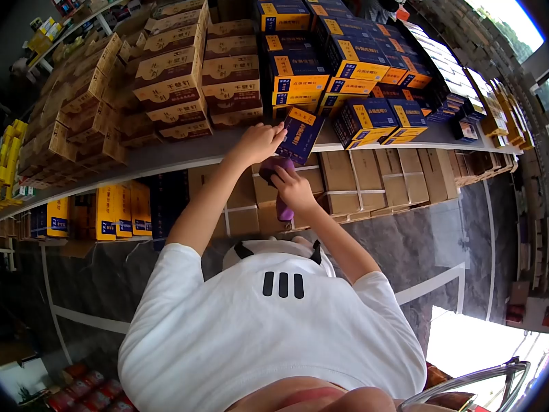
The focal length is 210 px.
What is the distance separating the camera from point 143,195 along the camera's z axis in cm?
132.8

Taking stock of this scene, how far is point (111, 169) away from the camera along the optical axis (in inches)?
21.65

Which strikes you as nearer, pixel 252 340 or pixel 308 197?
pixel 252 340

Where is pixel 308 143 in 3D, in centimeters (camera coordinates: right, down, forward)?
(8.2, -14.9, 48.8)

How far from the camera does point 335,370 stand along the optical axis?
16.0cm

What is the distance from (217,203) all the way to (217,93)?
26.1 cm

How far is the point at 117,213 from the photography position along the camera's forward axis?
3.251ft

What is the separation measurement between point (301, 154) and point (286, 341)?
1.314 ft

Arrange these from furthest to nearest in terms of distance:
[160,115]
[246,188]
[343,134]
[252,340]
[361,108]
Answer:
[246,188] → [343,134] → [361,108] → [160,115] → [252,340]

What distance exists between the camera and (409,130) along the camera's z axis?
47.6 cm

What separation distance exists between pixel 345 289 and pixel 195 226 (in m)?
0.289

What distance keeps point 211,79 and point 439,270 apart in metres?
2.432

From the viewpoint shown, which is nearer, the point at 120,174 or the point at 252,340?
the point at 252,340

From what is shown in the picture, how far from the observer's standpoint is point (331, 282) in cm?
31.6

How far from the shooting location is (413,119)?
462mm

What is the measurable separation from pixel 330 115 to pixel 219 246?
1.249 meters

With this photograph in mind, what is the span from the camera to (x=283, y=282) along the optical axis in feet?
0.985

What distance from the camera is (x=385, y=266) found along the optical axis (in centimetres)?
165.4

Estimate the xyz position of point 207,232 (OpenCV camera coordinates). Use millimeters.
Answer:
(-130, 51, 394)

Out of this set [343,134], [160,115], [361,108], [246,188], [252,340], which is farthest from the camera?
[246,188]

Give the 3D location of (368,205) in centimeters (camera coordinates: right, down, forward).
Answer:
(39.9, -0.3, 82.8)

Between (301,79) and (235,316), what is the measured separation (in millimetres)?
464

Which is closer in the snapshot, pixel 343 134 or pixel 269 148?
pixel 269 148
